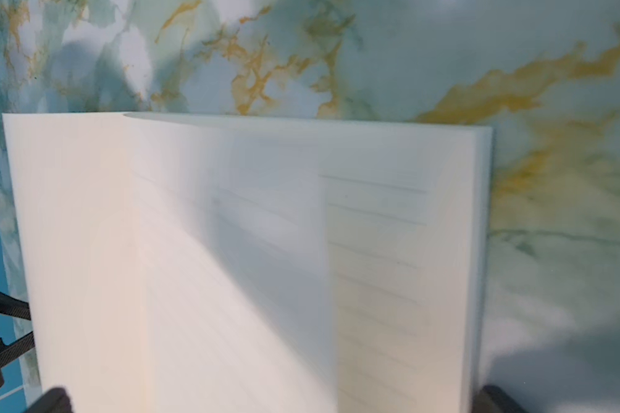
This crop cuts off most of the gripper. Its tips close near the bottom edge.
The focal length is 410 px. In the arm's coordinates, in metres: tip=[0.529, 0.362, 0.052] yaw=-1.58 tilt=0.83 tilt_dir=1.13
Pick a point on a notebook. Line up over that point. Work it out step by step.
Notebook: pixel (253, 263)
Spot straight below the gripper: (342, 352)
Gap right in the picture ≈ -0.035 m
Gap up in the picture ≈ 0.016 m
Picture right, in the arm's axes = (cos(yaw), sin(yaw)) = (cos(-1.58), sin(-1.58)) = (-0.009, -1.000)
Picture up, in the arm's axes = (-sin(yaw), cos(yaw)) = (1.000, -0.009)
Move = gap right × picture right + gap up × picture up = -0.035 × (-0.009, -1.000) + 0.016 × (1.000, -0.009) = (0.016, 0.035) m
Goal = tip + move = (0.529, 0.362) + (0.016, 0.035) = (0.545, 0.397) m
Distance to move = √(0.016² + 0.035²) = 0.038 m
Lined up already (within 0.02 m)? 0.038 ≥ 0.02, so no
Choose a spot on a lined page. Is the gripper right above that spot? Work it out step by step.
Lined page: pixel (228, 194)
Spot straight below the gripper: (342, 352)
Gap right in the picture ≈ -0.046 m
Gap up in the picture ≈ 0.037 m
Picture right, in the arm's axes = (cos(yaw), sin(yaw)) = (cos(-1.58), sin(-1.58)) = (-0.009, -1.000)
Picture up, in the arm's axes = (-sin(yaw), cos(yaw)) = (1.000, -0.009)
Move = gap right × picture right + gap up × picture up = -0.046 × (-0.009, -1.000) + 0.037 × (1.000, -0.009) = (0.037, 0.046) m
Goal = tip + move = (0.529, 0.362) + (0.037, 0.046) = (0.566, 0.408) m
Distance to move = √(0.037² + 0.046²) = 0.059 m
Lined up (within 0.02 m)? 0.059 ≥ 0.02, so no
